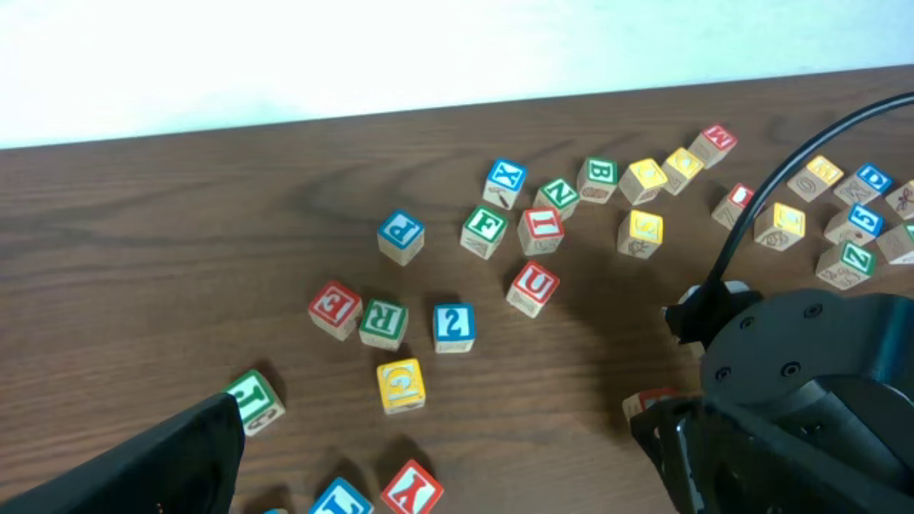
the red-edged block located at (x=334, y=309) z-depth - 35.0 centimetres
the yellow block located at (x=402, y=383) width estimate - 2.9 centimetres
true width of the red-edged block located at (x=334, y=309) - 3.7 centimetres
